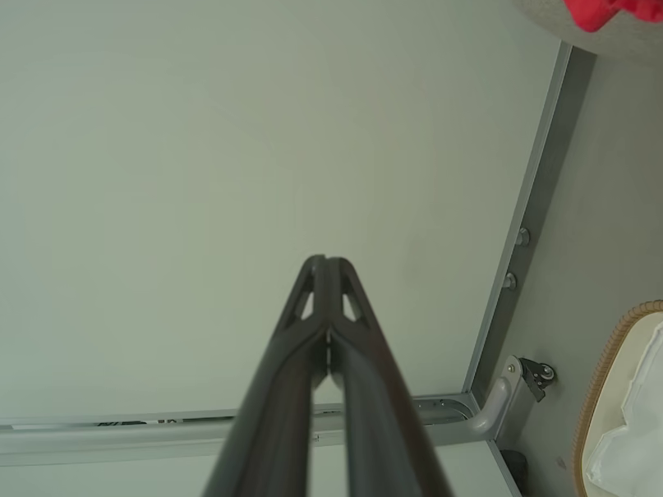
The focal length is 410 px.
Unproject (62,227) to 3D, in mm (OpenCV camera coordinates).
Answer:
(-434, -34, 626)

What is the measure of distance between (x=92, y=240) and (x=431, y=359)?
2.312 feet

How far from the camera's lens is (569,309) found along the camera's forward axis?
0.70 metres

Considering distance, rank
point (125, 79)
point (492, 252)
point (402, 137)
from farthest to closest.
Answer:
point (492, 252) → point (402, 137) → point (125, 79)

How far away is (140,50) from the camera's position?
521 millimetres

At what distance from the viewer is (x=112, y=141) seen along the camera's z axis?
57.3cm

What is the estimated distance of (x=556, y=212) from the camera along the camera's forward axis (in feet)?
2.39

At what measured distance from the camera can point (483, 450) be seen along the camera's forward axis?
0.81m

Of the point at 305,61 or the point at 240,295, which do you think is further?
the point at 240,295

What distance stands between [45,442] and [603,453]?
0.95 m

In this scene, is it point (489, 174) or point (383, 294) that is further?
point (383, 294)

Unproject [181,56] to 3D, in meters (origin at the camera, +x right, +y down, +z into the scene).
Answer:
(-0.206, -0.264, 0.533)

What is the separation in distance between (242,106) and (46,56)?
0.877ft

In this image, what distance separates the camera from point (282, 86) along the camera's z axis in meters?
0.57

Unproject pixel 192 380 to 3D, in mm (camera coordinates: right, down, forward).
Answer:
(-288, 275, 831)

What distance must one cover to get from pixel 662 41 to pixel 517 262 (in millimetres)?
696

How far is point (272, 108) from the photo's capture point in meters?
0.58

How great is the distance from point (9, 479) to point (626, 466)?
3.222 ft

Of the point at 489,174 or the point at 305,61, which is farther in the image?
the point at 489,174

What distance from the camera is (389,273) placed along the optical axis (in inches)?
29.93

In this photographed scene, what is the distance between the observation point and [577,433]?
1.584ft

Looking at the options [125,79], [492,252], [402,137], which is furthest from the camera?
[492,252]

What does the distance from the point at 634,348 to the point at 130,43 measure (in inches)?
27.67
